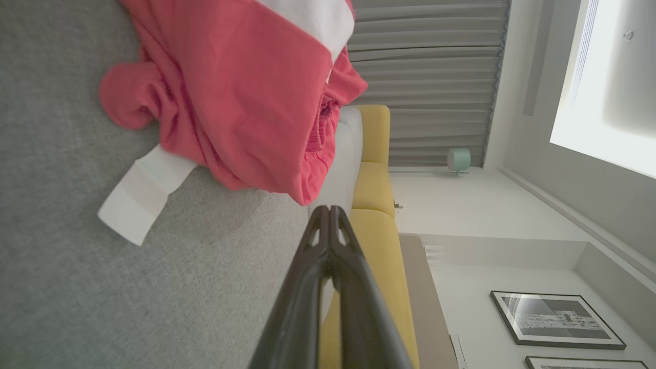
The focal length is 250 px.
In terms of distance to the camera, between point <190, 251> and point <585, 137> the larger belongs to point <585, 137>.
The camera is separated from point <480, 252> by 198cm.
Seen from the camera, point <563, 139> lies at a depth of 208cm.
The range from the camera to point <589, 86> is 184cm.
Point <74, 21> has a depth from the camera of 9cm.
